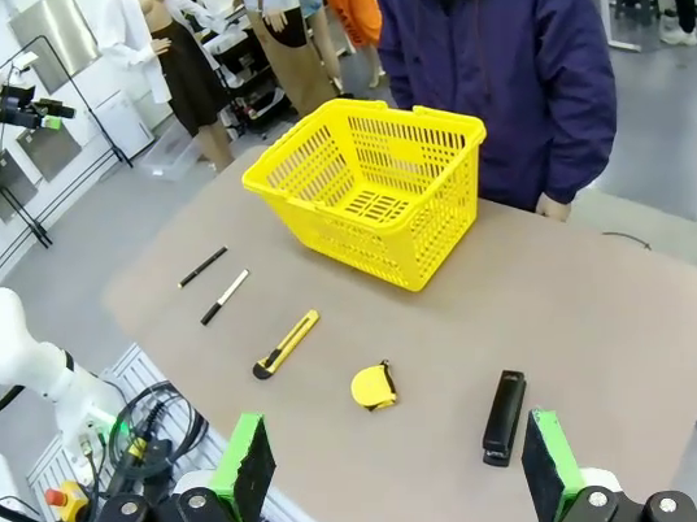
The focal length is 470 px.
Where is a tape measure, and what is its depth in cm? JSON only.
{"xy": [375, 386], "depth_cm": 63.6}
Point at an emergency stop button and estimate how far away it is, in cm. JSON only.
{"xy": [64, 499], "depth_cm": 73.5}
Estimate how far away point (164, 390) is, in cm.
94.9
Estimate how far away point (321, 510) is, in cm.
56.0
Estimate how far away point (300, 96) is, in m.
2.248
